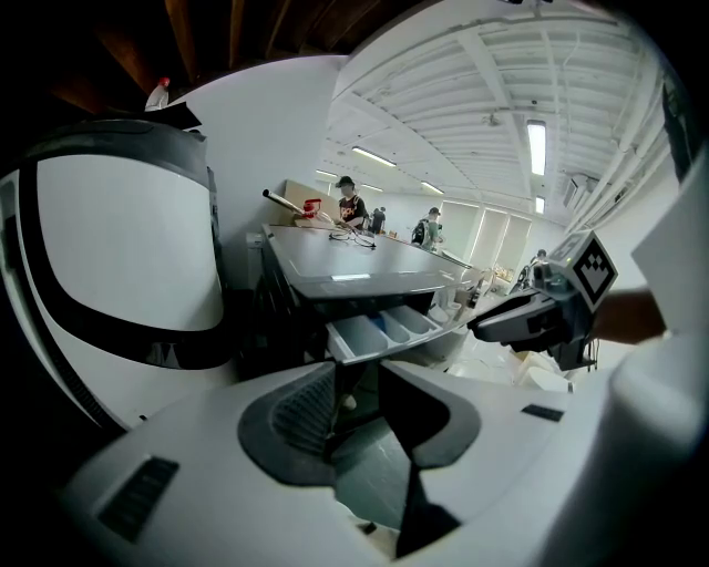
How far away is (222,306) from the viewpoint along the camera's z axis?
1.128 ft

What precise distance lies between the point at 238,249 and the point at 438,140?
11.689 ft

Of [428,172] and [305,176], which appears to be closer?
[305,176]

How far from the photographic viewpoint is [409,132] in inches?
90.06

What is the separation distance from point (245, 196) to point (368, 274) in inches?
56.17

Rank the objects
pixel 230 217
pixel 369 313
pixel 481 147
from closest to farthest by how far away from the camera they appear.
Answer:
pixel 369 313
pixel 230 217
pixel 481 147

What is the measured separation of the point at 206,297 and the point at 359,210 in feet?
7.355

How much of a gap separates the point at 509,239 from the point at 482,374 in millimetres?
5369

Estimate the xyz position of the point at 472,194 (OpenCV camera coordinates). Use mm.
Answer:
(3747, -2834, 4356)

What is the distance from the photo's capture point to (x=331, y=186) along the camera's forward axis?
18.169 feet

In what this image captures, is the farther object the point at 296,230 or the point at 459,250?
the point at 459,250

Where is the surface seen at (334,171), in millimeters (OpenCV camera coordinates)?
(-719, -3709, 4930)

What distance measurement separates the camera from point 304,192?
1.343 meters

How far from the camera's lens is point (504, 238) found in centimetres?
450.6

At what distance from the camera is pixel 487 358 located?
1774mm

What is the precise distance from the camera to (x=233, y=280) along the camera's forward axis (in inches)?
52.73

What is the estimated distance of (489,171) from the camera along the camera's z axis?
2.653 metres
